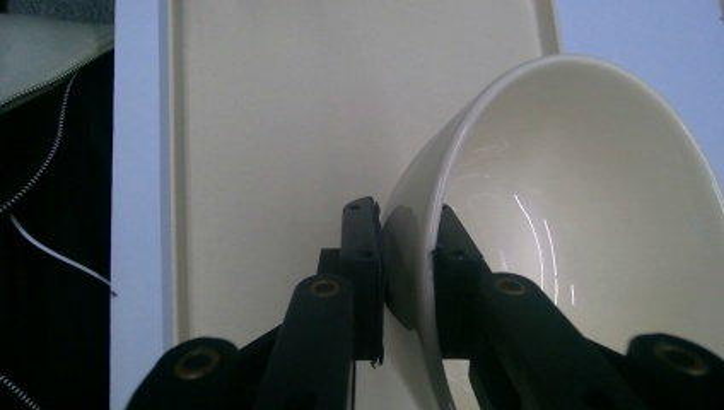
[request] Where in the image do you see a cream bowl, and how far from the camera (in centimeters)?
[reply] (579, 205), 13 cm
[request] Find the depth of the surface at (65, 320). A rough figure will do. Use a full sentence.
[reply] From the viewpoint of this photo, the surface at (65, 320) is 21 cm away.
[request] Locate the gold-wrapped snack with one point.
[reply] I can't answer that: there isn't a gold-wrapped snack in the photo.
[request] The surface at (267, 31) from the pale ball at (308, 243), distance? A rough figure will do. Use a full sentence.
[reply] The camera can't see the pale ball from here.
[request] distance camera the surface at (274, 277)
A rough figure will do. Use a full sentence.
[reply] The range from the camera to the surface at (274, 277) is 21 cm.
